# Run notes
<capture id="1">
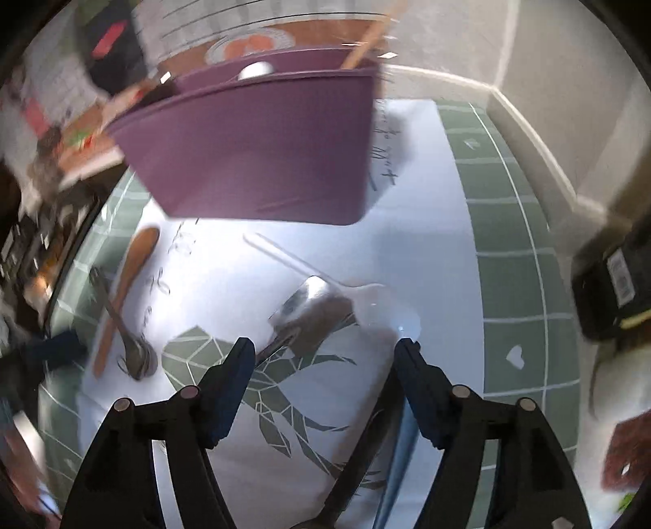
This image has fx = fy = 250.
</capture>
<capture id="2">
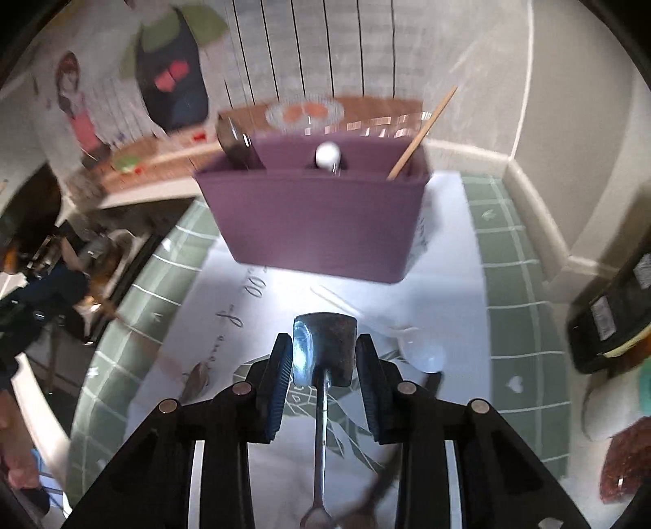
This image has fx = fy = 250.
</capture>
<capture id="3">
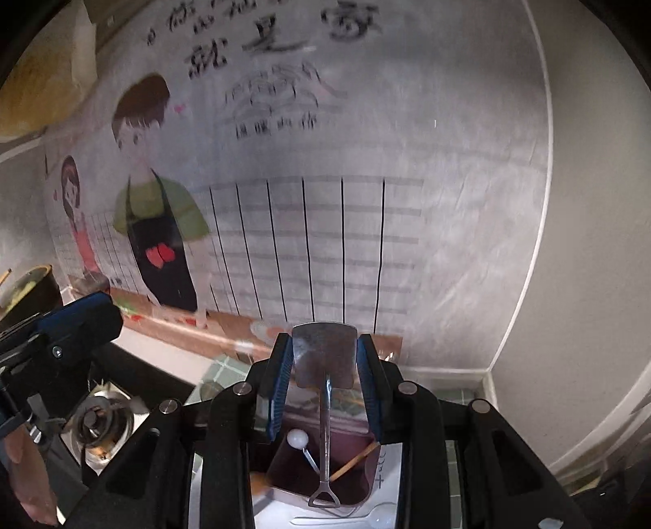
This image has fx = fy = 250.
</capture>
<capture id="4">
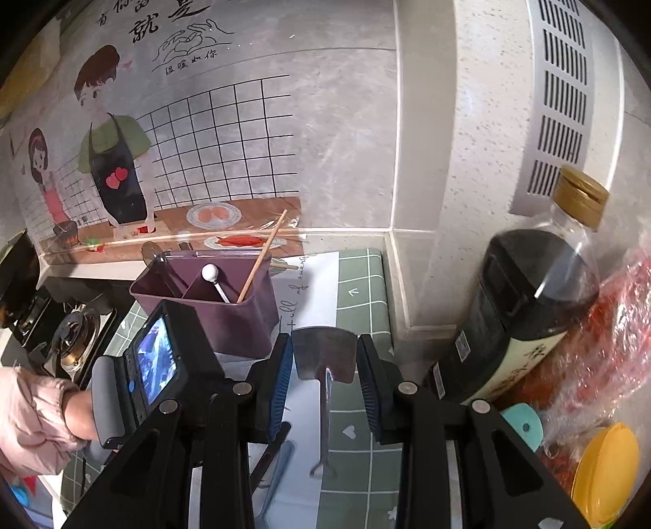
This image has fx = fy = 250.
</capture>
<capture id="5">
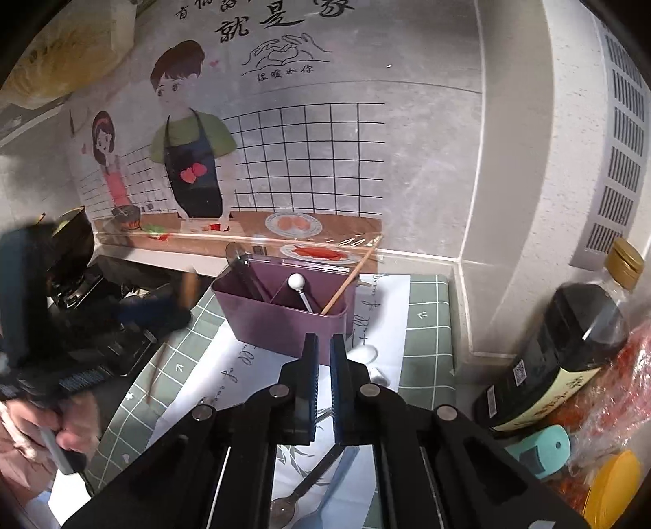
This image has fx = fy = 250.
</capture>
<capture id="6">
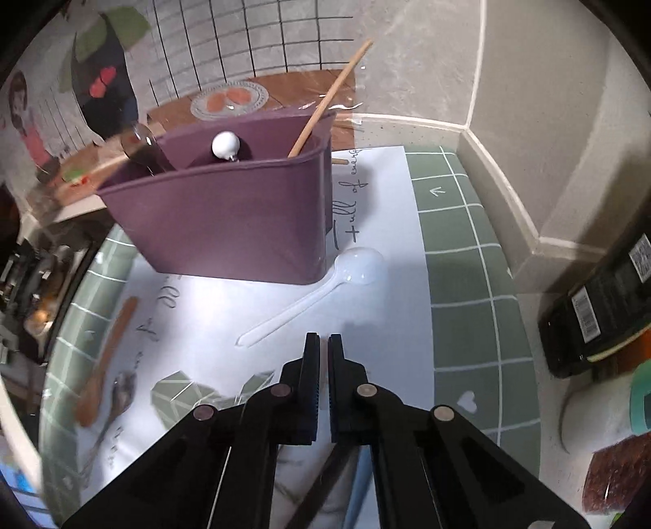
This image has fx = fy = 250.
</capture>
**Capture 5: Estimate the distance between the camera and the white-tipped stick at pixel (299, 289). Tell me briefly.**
0.341 metres from the camera.

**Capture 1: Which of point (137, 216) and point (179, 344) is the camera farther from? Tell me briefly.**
It would be point (137, 216).

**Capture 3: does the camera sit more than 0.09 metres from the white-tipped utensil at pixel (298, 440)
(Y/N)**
Y.

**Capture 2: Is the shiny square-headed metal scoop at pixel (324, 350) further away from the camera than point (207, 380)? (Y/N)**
N.

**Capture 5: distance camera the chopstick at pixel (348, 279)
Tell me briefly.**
Roughly 0.308 metres from the viewpoint.

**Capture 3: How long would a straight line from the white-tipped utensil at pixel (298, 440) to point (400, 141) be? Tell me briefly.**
That's roughly 0.308 metres.

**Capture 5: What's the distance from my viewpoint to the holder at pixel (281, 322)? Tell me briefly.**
It's 0.303 metres away.

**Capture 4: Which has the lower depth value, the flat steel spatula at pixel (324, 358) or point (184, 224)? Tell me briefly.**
The flat steel spatula at pixel (324, 358) is closer.

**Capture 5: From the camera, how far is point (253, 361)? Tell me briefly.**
Around 0.352 metres.

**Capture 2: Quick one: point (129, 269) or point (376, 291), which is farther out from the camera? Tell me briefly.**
Looks like point (129, 269).

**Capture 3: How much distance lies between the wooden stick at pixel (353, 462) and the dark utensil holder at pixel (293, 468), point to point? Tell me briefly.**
roughly 0.062 metres

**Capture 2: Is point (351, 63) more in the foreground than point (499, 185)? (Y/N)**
Y.

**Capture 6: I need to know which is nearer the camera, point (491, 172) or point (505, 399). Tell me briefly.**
It looks like point (505, 399) is nearer.

